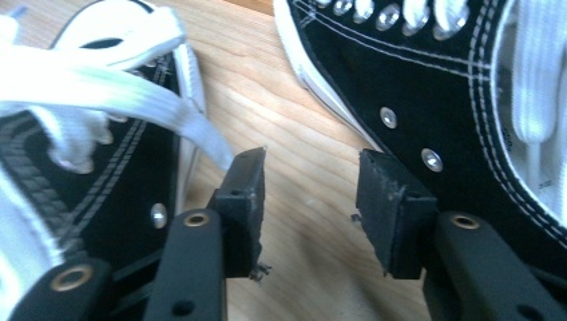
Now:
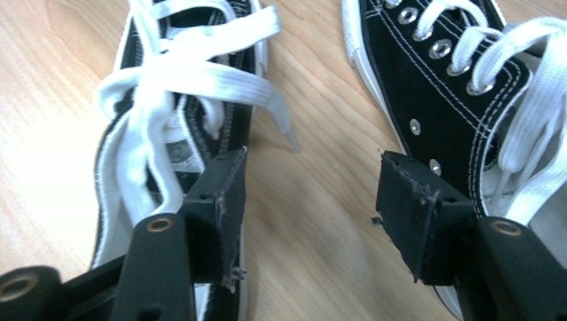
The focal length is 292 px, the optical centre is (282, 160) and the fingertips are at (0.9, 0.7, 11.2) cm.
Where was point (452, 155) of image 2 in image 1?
[448, 131]
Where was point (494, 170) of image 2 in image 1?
[515, 150]
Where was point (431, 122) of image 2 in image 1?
[405, 100]
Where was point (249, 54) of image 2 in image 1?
[171, 85]
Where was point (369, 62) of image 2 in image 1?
[317, 69]
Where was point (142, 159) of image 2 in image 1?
out of view
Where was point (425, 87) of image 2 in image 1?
[384, 62]
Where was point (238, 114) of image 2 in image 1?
[149, 149]
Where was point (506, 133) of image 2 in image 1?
[511, 85]
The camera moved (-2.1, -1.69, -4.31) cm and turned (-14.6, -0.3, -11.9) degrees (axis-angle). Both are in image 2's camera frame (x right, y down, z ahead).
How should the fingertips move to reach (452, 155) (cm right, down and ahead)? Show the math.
Match in image 1: (448, 131)
Lens distortion: small
Without the rotation = (448, 131) rotated by (14.6, 0.3, 11.9) degrees = (468, 90)
Shift in y = 90 - 155 = -65 px
Pixels from centre = 90 - 160 = -70 px
Depth = (focal length * move down - pixels from centre * move ahead) / shift = (292 * (-1.69) - (-70) * (-4.31)) / (-65) = (-493.48 - 301.7) / (-65) = -795.18 / (-65) = 12.2 cm
Right of the camera = (x - centre x) * depth / focal length = (452 - 282) * 12.2 / 292 = 7.1 cm
Down from the camera = (y - centre y) * depth / focal length = (155 - 160) * 12.2 / 292 = -0.2 cm
From the fingertips = (right, down, depth) - fingertips = (7.1, -0.2, 12.2) - (0.9, 0.7, 11.2) = (6.2, -0.9, 1.0) cm
Would the fingertips close on that exact spot? no
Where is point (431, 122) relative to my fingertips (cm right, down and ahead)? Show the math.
Match in image 1: (405, 100)
Lens distortion: small
Without the rotation = (405, 100) rotated by (14.6, 0.3, 11.9) degrees = (435, 47)
Shift in y = 47 - 122 = -75 px
Pixels from centre = 47 - 160 = -113 px
Depth = (focal length * move down - pixels from centre * move ahead) / shift = (292 * (-1.69) - (-113) * (-4.31)) / (-75) = (-493.48 - 487.03) / (-75) = -980.51 / (-75) = 13.1 cm
Right of the camera = (x - centre x) * depth / focal length = (431 - 282) * 13.1 / 292 = 6.7 cm
Down from the camera = (y - centre y) * depth / focal length = (122 - 160) * 13.1 / 292 = -1.7 cm
From the fingertips = (right, down, depth) - fingertips = (6.7, -1.7, 13.1) - (0.9, 0.7, 11.2) = (5.8, -2.4, 1.9) cm
Would the fingertips close on that exact spot? no
